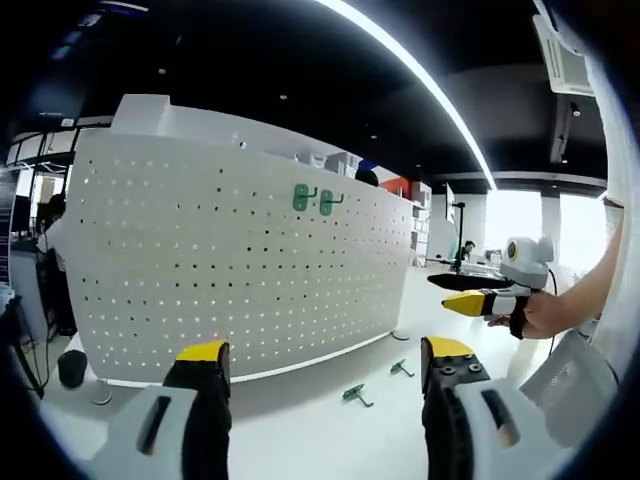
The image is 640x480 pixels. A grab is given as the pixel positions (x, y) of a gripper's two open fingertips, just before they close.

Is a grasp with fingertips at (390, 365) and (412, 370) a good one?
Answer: Yes

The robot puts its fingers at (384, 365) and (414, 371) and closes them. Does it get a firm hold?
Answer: Yes

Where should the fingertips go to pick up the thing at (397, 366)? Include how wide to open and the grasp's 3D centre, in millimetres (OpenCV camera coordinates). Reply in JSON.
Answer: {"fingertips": [[386, 371], [408, 364]], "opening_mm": 61, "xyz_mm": [154, 255, 363]}

